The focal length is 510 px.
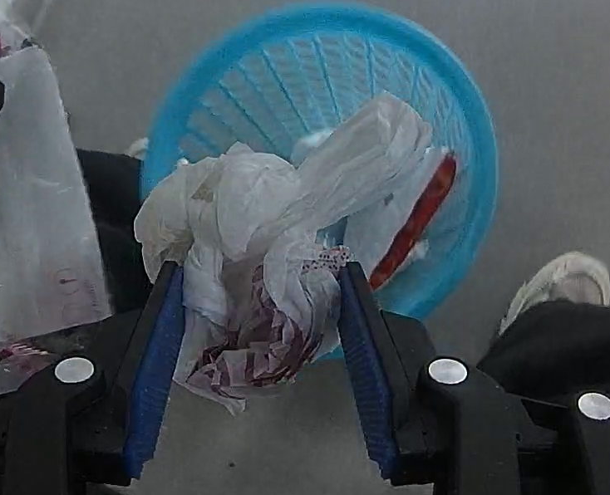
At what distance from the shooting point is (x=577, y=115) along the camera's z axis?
1.858ft

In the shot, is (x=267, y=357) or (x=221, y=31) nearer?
(x=267, y=357)

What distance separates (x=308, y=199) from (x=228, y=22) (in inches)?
24.55

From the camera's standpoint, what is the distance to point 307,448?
590mm

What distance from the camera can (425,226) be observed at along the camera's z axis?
434mm

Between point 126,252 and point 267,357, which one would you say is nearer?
point 267,357

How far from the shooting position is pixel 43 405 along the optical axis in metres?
0.070

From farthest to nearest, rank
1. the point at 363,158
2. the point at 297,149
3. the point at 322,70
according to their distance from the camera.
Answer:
the point at 297,149, the point at 322,70, the point at 363,158

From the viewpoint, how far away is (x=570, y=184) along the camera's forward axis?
0.562 meters

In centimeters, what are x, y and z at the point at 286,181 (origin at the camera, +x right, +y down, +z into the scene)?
(-0.5, -1.7, 13.4)

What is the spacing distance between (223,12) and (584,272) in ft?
1.930

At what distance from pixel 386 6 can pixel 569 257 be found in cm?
40.1

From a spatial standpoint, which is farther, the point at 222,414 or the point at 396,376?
the point at 222,414

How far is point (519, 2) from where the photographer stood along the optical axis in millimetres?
591

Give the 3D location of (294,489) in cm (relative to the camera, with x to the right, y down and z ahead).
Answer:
(-0.7, 30.3, 58.5)

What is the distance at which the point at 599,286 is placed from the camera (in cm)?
48.7

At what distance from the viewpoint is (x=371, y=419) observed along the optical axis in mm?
86

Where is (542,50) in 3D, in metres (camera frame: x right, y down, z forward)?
(0.317, -0.242, 0.581)

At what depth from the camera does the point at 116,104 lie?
2.258 feet

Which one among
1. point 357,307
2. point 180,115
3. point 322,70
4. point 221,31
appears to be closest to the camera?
point 357,307

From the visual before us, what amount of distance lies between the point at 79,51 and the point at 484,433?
82.1 cm

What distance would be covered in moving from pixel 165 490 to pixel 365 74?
0.565 metres

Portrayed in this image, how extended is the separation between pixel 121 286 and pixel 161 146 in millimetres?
132
